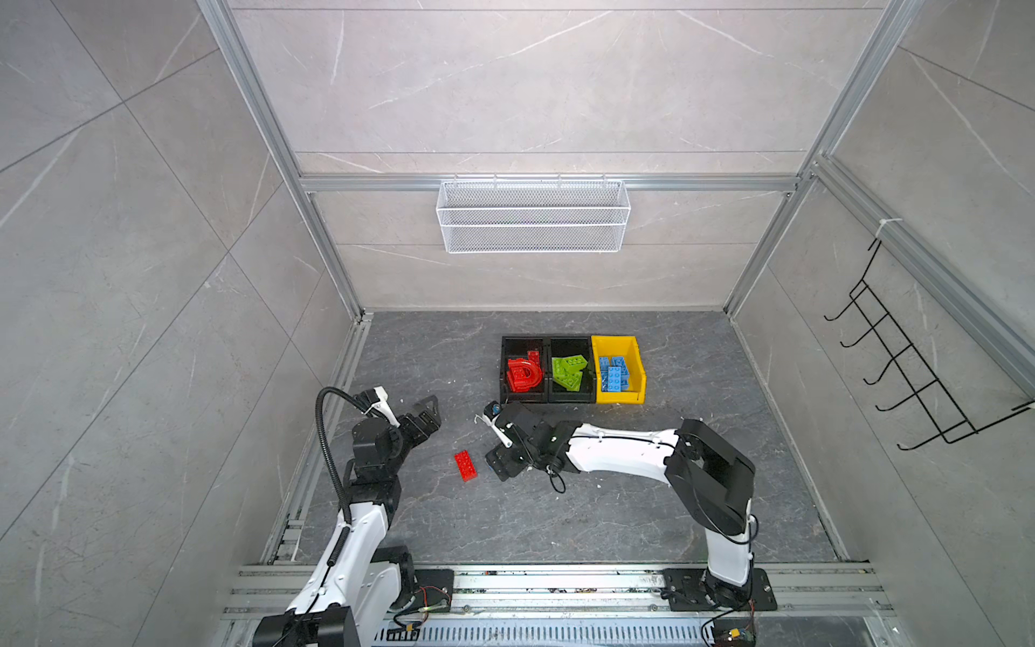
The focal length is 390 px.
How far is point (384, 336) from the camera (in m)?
1.17
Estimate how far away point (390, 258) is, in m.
1.12
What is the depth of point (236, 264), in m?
0.76
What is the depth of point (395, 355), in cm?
112.3
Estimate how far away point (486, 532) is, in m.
0.82
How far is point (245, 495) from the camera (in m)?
0.79
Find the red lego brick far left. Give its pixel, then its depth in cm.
(466, 467), 89.4 cm
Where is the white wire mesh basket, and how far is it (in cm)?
(588, 219), 90.3 cm
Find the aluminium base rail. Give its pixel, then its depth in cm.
(505, 597), 74.8 cm
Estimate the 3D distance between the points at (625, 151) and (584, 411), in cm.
62.6
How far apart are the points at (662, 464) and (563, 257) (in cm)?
73.8
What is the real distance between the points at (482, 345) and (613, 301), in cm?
44.2
